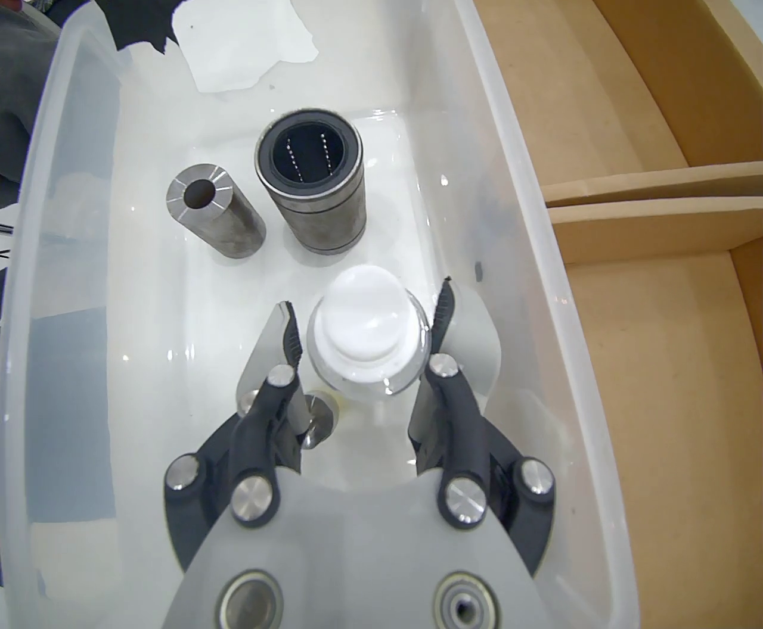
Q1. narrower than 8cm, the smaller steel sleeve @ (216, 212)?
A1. Yep

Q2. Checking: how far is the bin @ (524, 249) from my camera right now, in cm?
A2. Approx. 9.6cm

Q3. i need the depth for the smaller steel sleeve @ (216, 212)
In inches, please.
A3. Approx. 5.9in

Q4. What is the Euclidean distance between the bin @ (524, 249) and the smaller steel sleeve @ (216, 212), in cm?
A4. Approx. 14.9cm

